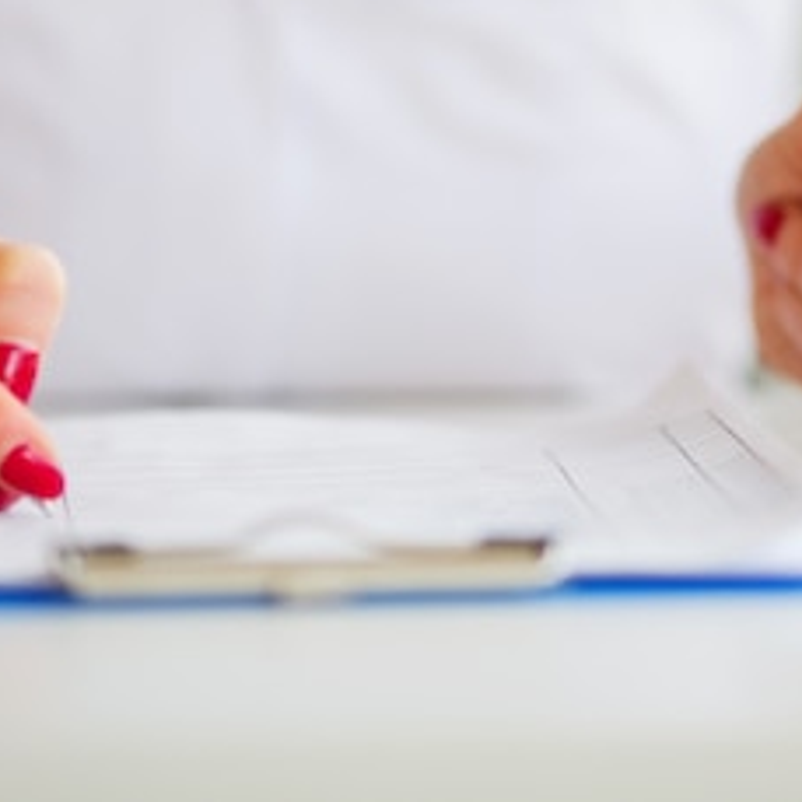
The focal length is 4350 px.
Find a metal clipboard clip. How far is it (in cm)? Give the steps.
Pixel: (302, 565)
Endpoints: (54, 569), (555, 565)
Apparent size = √((555 - 54)² + (569 - 565)²) = 501 px
Actual size ≈ 9.6 cm
Distance from the camera = focal length · actual size / apparent size = 4350 · 9.6 / 501 = 83.4 cm
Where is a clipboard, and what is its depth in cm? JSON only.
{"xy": [351, 513], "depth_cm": 87.3}
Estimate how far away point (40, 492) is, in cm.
88.5
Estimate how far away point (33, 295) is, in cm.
93.4
